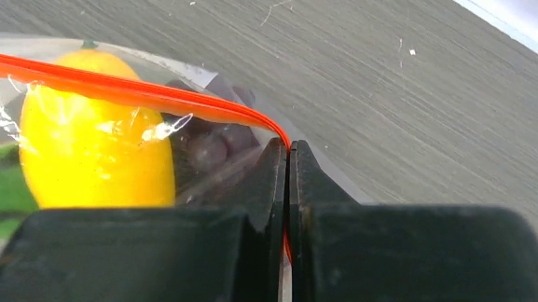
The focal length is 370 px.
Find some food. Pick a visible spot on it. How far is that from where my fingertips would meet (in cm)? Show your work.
Where the fingertips would meet: at (287, 147), depth ≈ 14.9 cm
Food: at (91, 152), depth ≈ 15.5 cm
Forward = object depth − fingertip depth = 15.5 − 14.9 = 0.6 cm
Right of the fingertips ≈ -8.4 cm
Down from the fingertips ≈ 0.3 cm
Total distance = √(forward² + right² + down²) = √(0.6² + (-8.4)² + 0.3²) = 8.4 cm
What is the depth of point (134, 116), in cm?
15.8
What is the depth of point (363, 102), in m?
0.404
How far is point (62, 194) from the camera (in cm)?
15.9
